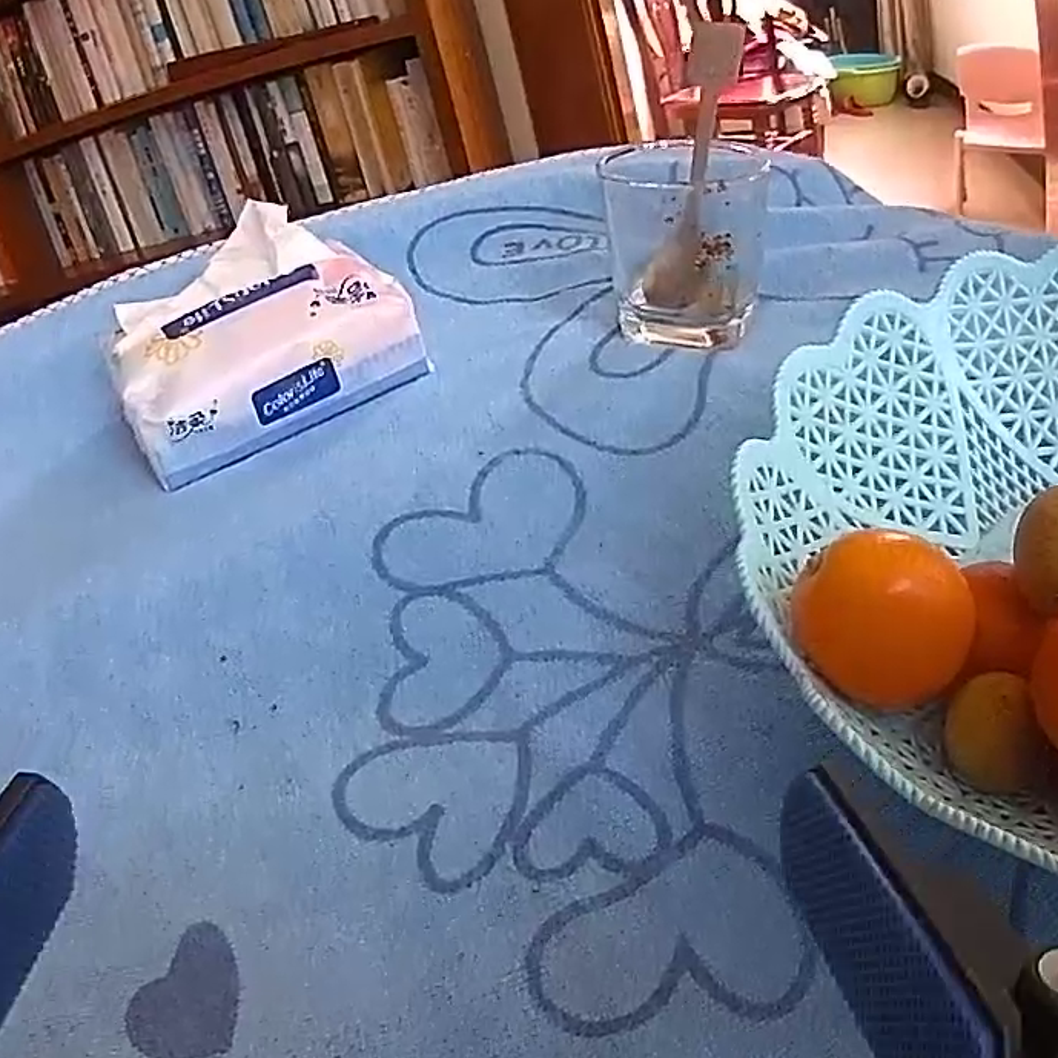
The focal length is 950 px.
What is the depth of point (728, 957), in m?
0.175
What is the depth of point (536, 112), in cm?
135.4
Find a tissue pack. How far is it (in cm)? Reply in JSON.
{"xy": [286, 330], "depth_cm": 38.0}
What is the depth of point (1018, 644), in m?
0.176
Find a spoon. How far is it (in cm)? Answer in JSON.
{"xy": [670, 281], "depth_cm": 37.1}
